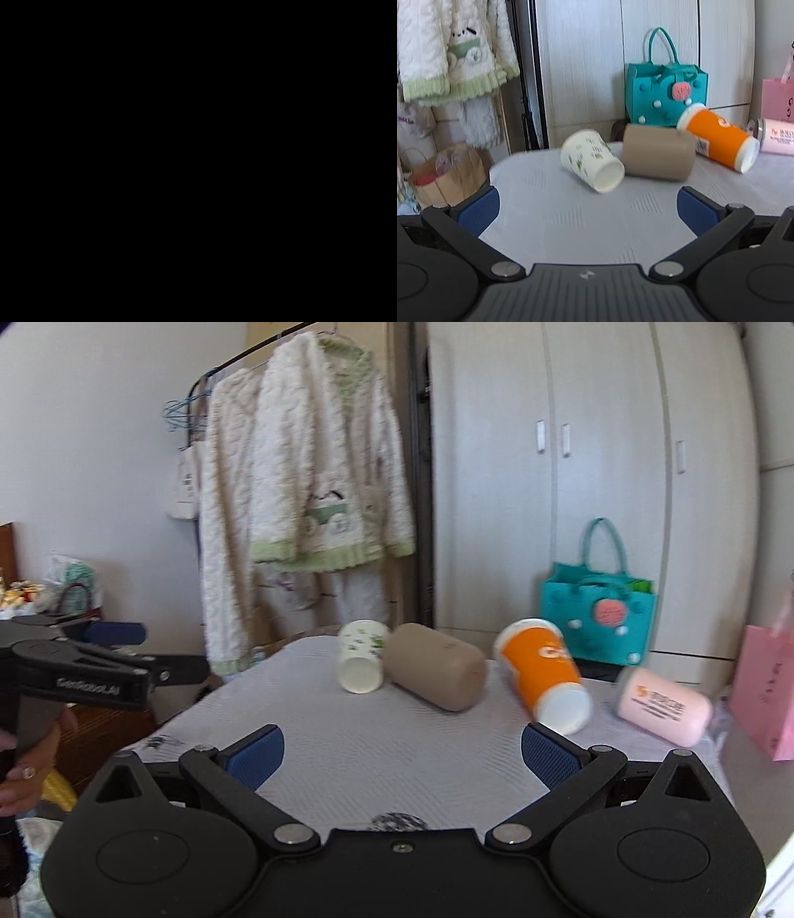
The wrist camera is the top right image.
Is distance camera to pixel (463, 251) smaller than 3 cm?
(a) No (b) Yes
(a) No

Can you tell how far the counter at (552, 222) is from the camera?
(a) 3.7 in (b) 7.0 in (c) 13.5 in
(c) 13.5 in

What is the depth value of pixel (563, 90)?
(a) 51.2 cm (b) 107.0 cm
(b) 107.0 cm

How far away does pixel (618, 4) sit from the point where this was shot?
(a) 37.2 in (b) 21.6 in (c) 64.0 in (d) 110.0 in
(a) 37.2 in

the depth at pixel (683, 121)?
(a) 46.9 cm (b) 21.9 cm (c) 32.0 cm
(a) 46.9 cm

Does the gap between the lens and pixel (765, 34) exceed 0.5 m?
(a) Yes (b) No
(a) Yes

